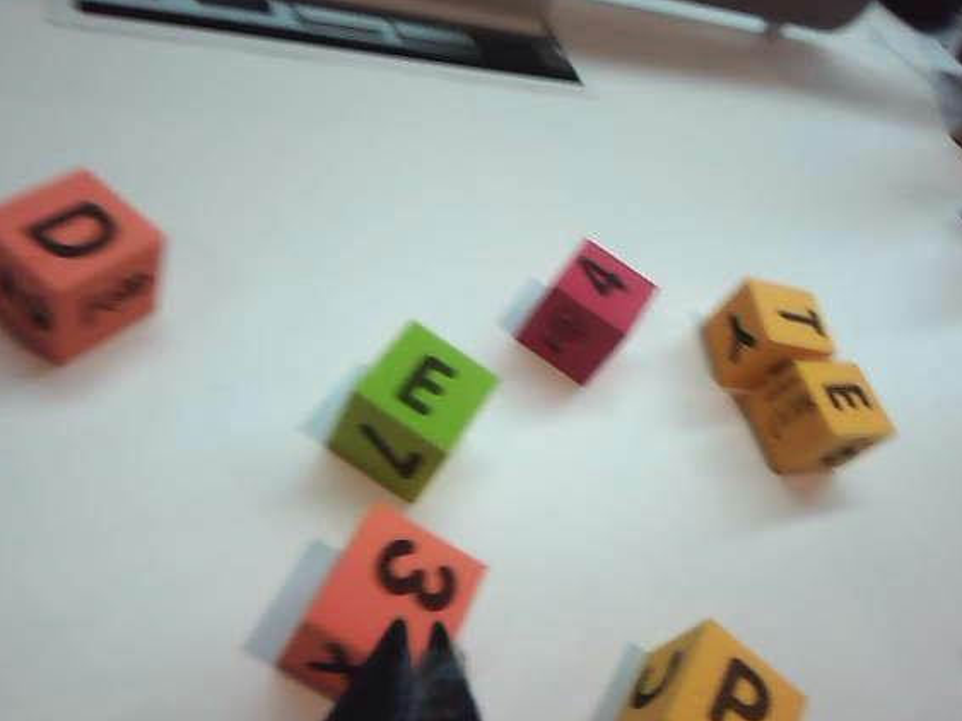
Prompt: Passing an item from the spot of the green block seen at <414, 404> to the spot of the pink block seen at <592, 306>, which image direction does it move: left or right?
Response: right

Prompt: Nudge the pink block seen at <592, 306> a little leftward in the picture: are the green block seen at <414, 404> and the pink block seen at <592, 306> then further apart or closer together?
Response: closer together

